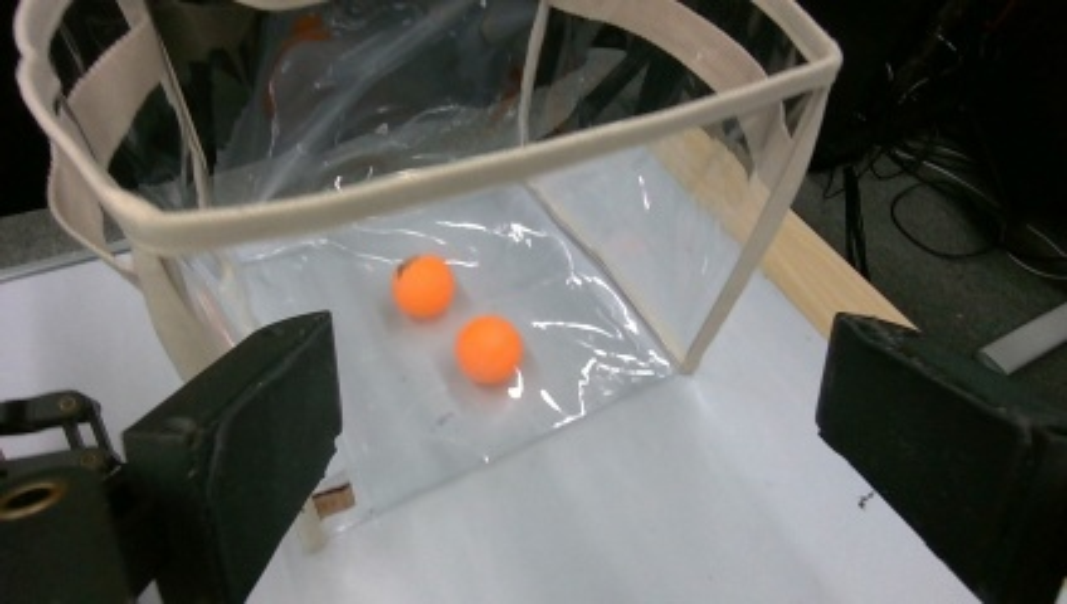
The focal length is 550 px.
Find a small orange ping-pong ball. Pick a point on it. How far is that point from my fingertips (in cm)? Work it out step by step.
Where the fingertips would meet: pixel (575, 333), depth ≈ 11.2 cm
Small orange ping-pong ball: pixel (491, 341), depth ≈ 32.7 cm
Forward = object depth - fingertip depth = 32.7 - 11.2 = 21.5 cm
Right of the fingertips ≈ -3.3 cm
Down from the fingertips ≈ 1.7 cm
Straight-line distance = √(forward² + right² + down²) = √(21.5² + (-3.3)² + 1.7²) = 21.8 cm
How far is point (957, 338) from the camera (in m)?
1.22
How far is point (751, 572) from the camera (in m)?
0.29
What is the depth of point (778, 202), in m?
0.25
